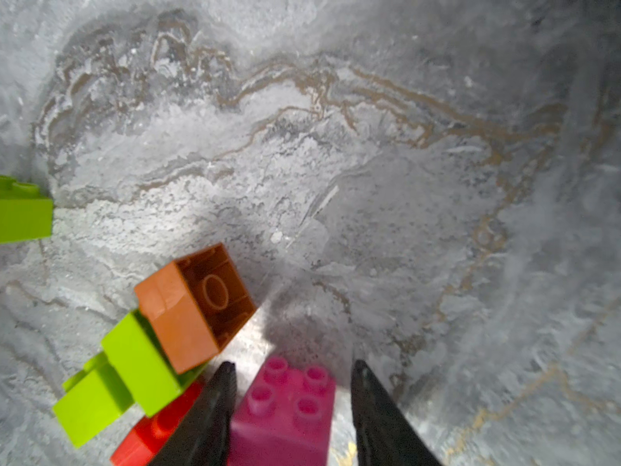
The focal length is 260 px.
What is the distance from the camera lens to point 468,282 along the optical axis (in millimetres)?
93

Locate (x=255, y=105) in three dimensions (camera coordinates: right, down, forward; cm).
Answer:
(-2.2, -4.6, 10.0)

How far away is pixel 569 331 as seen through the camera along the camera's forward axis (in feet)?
0.294

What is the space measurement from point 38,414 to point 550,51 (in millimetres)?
283

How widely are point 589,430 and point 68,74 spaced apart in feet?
0.796

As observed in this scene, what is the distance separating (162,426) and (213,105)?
0.389ft

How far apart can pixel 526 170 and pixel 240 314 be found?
108mm

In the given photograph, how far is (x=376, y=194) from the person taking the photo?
9.5 cm

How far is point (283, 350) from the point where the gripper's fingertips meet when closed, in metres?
0.016

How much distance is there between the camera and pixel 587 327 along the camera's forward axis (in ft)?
0.290

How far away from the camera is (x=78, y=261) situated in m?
0.126

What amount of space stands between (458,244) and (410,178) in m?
0.027

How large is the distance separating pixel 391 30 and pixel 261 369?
0.122 meters

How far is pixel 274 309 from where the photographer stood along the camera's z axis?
4.26 inches

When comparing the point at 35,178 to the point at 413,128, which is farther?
the point at 35,178

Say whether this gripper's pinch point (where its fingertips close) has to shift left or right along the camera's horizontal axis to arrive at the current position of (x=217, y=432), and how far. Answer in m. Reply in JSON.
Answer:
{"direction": "left", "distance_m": 0.022}

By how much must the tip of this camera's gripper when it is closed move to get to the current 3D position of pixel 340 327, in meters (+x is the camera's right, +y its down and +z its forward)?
(0.017, -0.015, 0.008)

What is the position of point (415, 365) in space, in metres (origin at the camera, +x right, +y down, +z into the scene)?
(0.038, 0.046, 0.100)

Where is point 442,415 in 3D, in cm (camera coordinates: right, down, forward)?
(4.8, 6.3, 10.1)

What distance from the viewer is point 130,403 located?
9.7 centimetres

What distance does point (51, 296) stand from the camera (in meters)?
0.132

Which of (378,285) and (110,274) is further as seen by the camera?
(110,274)

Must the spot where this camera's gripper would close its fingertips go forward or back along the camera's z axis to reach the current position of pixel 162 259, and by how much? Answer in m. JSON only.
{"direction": "forward", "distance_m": 0.020}

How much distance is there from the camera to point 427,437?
0.337 feet

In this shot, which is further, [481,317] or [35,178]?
[35,178]
